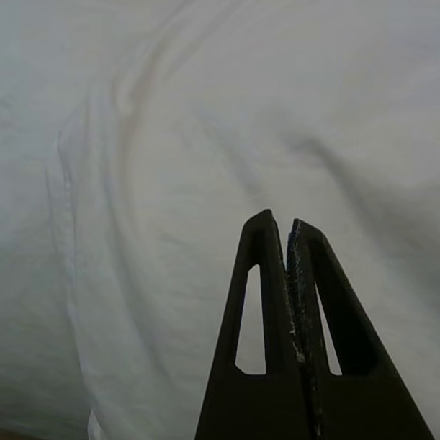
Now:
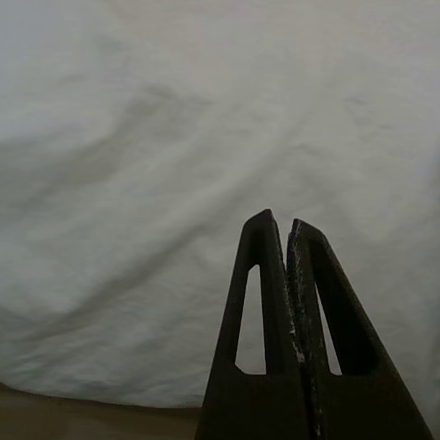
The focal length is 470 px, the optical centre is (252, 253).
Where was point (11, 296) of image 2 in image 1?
out of view
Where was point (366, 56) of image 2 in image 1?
[29, 61]
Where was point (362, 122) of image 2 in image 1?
[2, 124]
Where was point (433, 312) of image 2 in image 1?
[64, 317]
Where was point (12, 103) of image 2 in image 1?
out of view
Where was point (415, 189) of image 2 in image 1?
[38, 193]
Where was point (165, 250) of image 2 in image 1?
out of view
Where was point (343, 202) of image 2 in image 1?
out of view
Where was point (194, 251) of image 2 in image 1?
out of view
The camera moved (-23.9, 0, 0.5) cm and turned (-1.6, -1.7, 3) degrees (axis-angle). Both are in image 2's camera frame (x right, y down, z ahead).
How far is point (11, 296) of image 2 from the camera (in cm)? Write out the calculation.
Match in image 1: out of view, so can't triangulate
Depth ≈ 36.4 cm
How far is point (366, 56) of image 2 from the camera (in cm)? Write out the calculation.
Match in image 1: (29, 61)
Lens distortion: small
Corrected for the turn = (29, 61) rotated by (1.6, 1.7, -3) degrees = (33, 60)
Parallax in x = 33 − 366 = -333 px
Pixels from centre = 33 − 252 = -219 px
Depth = (focal length × move right − pixels from centre × move ahead) ÷ parallax = (470 × (-23.9) − (-219) × 0.5) ÷ (-333) = (-11233 − (-109.5)) ÷ (-333) = -11123.5 ÷ (-333) = 33.4 cm
